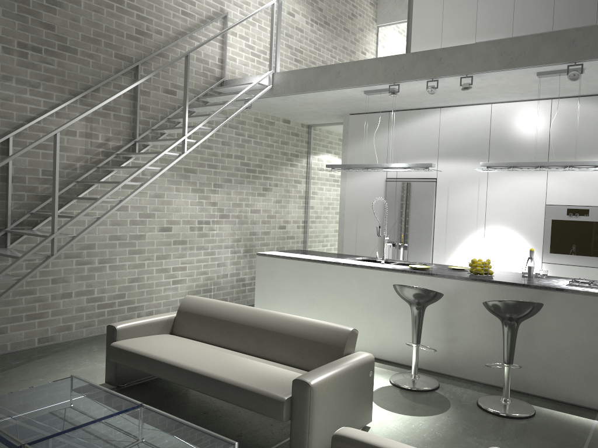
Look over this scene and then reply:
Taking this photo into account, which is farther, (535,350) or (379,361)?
(379,361)

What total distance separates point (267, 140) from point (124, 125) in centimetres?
263

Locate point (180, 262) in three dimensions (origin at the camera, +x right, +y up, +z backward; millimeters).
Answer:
(-1575, -515, -6865)

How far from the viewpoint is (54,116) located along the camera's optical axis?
17.6 feet

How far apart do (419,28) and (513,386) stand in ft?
22.7

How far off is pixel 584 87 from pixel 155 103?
4938 millimetres

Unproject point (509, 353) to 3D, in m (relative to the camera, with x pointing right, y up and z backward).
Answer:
(1.70, -1.05, -4.19)

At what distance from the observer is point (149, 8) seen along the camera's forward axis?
6.25 meters

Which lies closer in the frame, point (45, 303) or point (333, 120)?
point (45, 303)

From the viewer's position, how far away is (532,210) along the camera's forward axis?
20.7 feet

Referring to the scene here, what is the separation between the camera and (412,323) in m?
4.72

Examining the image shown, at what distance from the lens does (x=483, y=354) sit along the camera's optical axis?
480 centimetres

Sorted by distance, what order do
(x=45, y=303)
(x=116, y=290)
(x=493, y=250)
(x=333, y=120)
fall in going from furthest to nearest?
(x=333, y=120) → (x=493, y=250) → (x=116, y=290) → (x=45, y=303)

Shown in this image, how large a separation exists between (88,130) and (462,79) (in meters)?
4.09

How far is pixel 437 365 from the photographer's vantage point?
199 inches

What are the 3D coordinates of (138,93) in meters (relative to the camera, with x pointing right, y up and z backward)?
(-1.90, 1.54, -6.11)

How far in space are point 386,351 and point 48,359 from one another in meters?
3.35

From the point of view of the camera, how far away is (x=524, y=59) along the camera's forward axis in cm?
495

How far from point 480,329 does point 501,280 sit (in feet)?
1.64

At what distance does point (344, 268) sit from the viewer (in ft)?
18.6

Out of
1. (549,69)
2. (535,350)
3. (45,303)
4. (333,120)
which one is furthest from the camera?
(333,120)

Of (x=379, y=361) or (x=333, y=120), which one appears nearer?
(x=379, y=361)

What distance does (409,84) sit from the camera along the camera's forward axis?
19.2 feet
